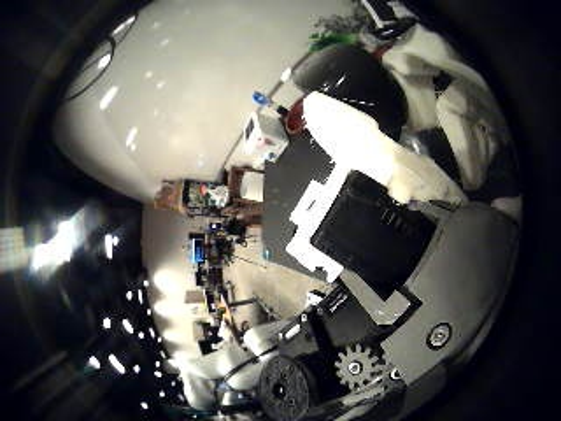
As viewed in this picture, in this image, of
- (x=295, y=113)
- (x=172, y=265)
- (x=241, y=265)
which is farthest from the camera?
(x=172, y=265)

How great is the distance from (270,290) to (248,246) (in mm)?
1355

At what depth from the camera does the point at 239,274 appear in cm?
362.1

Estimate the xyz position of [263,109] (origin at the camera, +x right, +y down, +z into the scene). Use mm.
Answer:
(-103, -670, 767)

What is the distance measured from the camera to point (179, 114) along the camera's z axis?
0.685 metres

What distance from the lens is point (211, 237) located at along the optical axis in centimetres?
478.8

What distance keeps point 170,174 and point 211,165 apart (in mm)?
845

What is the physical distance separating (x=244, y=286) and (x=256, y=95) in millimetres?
3916

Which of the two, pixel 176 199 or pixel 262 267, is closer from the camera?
pixel 176 199

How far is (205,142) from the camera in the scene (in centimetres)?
109.3

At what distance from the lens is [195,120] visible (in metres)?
0.781

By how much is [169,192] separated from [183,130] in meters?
1.555

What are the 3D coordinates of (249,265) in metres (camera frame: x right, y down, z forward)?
(-0.708, 1.394, 3.037)

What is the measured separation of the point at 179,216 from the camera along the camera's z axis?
4946 millimetres

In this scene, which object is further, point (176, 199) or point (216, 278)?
point (216, 278)

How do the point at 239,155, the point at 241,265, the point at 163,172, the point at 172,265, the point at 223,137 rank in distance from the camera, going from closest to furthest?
the point at 223,137 → the point at 239,155 → the point at 163,172 → the point at 241,265 → the point at 172,265

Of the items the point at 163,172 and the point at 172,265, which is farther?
the point at 172,265

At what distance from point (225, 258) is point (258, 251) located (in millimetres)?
2732

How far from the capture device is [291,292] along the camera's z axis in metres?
1.738

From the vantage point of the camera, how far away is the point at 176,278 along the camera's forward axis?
435.4 cm

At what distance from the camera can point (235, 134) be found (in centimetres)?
101.2

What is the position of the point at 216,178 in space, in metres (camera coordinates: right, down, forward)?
(-1.013, -0.493, 2.006)

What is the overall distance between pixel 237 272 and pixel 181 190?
295.1 centimetres
